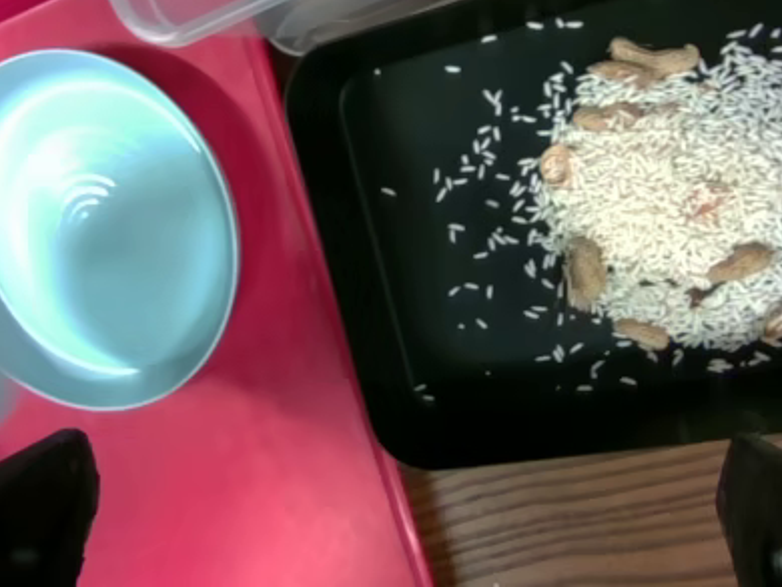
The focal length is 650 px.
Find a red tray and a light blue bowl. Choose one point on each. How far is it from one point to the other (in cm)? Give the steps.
Red tray: pixel (249, 477), depth ≈ 35.0 cm
Light blue bowl: pixel (77, 185), depth ≈ 33.9 cm
Difference across the image ≈ 18.0 cm
Depth difference = 35.0 - 33.9 = 1.1 cm
Total distance = √(difference across the image² + depth difference²) = √(18.0² + 1.1²) = 18.0 cm
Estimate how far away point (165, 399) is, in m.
0.354
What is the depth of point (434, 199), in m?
0.298
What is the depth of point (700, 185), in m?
0.266
